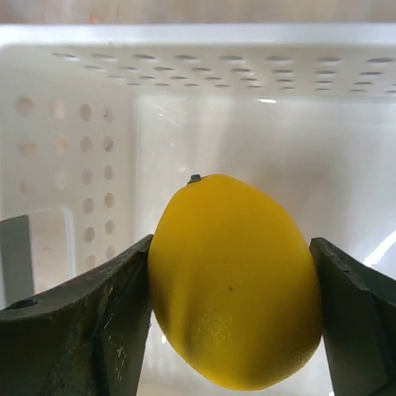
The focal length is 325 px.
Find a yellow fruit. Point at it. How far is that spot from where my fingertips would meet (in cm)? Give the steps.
Where the fingertips would meet: at (238, 244), depth ≈ 14.9 cm
Yellow fruit: at (234, 281), depth ≈ 10.2 cm
Forward = object depth - fingertip depth = 10.2 - 14.9 = -4.7 cm
Right of the fingertips ≈ 0.0 cm
Down from the fingertips ≈ 0.5 cm
Total distance = √(forward² + right² + down²) = √((-4.7)² + 0.0² + 0.5²) = 4.7 cm
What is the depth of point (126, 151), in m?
0.175
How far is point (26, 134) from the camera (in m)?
0.115
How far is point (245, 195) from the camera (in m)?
0.118
